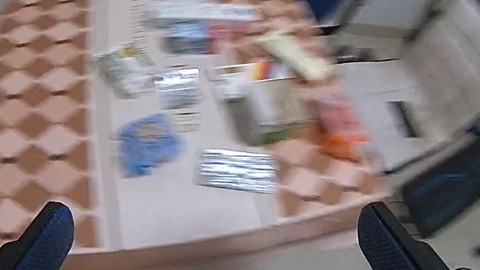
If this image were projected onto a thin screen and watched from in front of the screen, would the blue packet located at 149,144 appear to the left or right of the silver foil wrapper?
left
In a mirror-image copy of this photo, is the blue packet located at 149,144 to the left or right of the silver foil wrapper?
right
